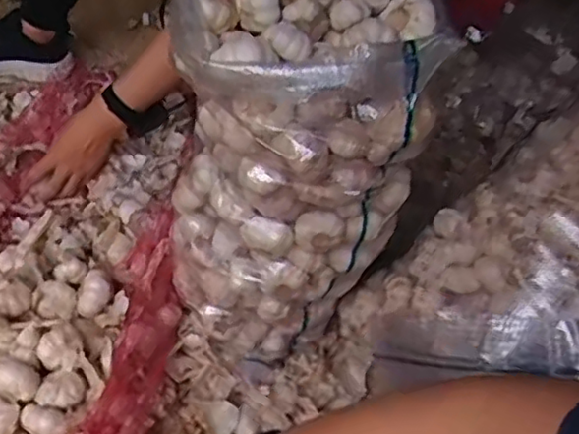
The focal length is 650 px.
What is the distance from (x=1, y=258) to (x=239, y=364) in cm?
35.5

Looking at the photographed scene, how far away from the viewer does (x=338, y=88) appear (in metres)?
0.626

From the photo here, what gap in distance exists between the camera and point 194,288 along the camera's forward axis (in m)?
0.852

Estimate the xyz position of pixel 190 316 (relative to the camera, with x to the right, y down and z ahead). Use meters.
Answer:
(-0.141, 0.140, 0.917)

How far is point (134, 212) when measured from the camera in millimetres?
955

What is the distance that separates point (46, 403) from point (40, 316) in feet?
0.399

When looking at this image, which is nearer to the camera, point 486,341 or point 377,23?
point 377,23

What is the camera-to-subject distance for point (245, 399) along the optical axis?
2.860 feet

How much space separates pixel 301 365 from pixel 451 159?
0.798 m

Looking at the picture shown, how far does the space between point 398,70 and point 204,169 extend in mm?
258

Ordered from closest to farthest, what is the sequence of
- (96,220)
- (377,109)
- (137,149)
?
(377,109) < (96,220) < (137,149)

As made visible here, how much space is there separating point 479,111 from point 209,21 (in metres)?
1.145

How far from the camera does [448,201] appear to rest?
4.459ft

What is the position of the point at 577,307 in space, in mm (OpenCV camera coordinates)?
(339, 106, 795)

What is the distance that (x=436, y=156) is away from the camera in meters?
1.505

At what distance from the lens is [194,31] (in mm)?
664

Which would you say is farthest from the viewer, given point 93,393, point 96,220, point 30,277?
point 96,220

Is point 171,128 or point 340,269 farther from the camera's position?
point 171,128

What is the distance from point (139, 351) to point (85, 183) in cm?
31.1

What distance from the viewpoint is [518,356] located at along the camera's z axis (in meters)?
0.798

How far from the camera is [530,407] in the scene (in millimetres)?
392

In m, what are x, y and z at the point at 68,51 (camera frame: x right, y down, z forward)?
(-0.453, -0.339, 1.294)
